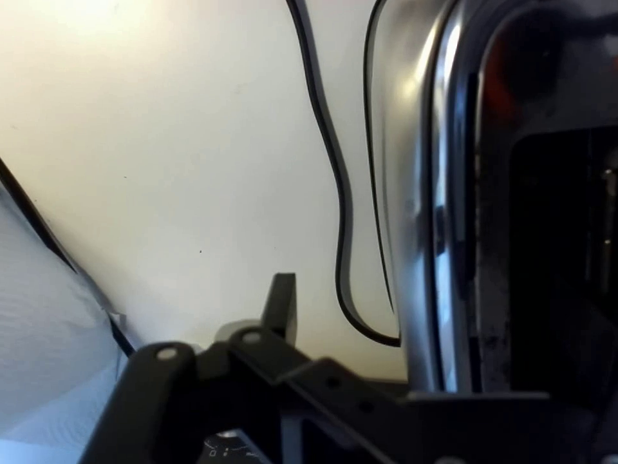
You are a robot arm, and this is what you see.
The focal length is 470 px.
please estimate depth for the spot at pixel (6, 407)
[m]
About 0.355 meters from the camera.
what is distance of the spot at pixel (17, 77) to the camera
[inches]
Roughly 13.8 inches from the viewpoint.
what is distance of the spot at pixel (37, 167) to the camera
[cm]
37.6 centimeters, roughly.
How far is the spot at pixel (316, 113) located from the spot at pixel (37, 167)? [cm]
22.2 centimeters or so.
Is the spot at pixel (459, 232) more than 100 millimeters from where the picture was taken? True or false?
True.
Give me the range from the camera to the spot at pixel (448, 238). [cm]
It's about 14.6 centimeters away.
